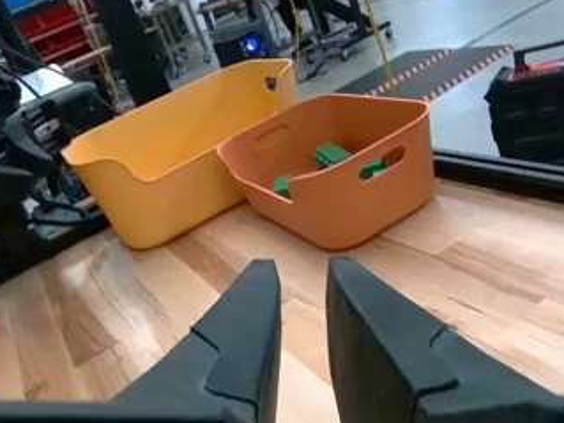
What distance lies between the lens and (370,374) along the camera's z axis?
7.6 centimetres

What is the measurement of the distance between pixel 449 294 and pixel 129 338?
25.7 cm

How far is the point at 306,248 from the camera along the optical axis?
1.664ft

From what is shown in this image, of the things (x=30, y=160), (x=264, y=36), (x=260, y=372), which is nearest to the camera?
(x=260, y=372)

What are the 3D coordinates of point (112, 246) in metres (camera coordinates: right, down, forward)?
(-0.203, 0.042, 0.671)

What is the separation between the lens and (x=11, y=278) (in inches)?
27.22

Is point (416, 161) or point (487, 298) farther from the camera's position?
point (416, 161)

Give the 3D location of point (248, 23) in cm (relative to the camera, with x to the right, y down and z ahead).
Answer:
(-29.6, -161.7, 485.3)

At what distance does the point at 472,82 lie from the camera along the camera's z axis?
3437mm

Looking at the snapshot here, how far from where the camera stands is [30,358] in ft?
1.633

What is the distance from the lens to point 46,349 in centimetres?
50.1

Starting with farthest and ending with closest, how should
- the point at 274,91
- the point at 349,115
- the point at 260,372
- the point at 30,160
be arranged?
the point at 274,91
the point at 349,115
the point at 30,160
the point at 260,372

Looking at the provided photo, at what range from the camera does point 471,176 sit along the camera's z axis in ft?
1.667

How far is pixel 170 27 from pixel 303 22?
1.227 m

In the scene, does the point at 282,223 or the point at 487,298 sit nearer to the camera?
the point at 487,298

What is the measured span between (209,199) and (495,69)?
10.484ft

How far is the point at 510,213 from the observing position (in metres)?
0.451

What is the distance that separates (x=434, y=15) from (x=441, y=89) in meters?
1.640

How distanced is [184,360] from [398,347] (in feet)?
0.085

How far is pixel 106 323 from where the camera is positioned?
0.510m

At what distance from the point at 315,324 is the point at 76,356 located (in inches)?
8.31

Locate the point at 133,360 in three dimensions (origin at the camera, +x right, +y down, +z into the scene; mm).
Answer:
(-116, 115, 441)
